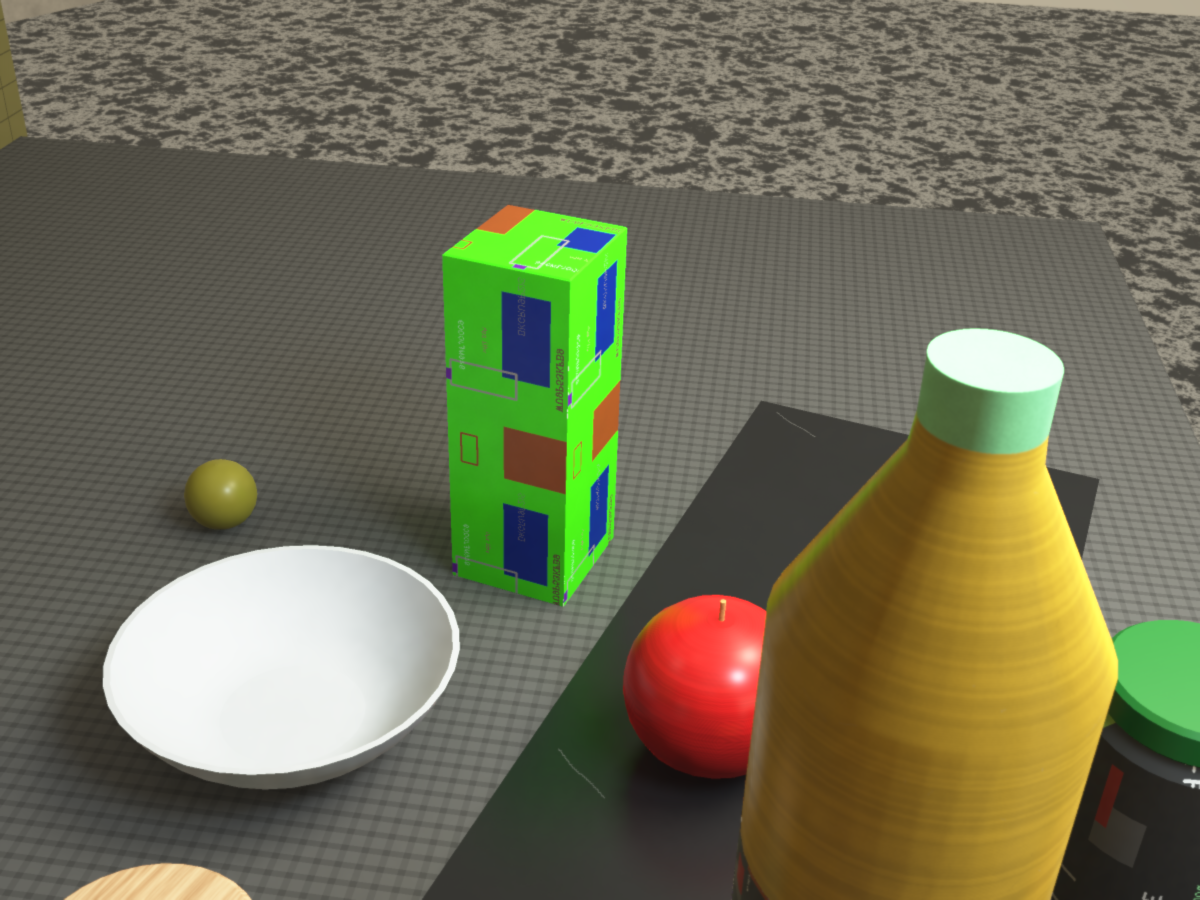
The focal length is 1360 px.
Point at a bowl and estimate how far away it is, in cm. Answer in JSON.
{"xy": [281, 665], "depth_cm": 67.1}
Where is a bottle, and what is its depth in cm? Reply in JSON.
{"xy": [932, 661], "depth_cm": 31.1}
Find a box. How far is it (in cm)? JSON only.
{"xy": [533, 398], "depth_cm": 66.4}
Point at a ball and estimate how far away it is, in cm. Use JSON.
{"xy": [220, 494], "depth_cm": 75.0}
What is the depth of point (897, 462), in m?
0.323
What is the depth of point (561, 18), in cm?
431.6
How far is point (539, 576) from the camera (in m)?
0.719
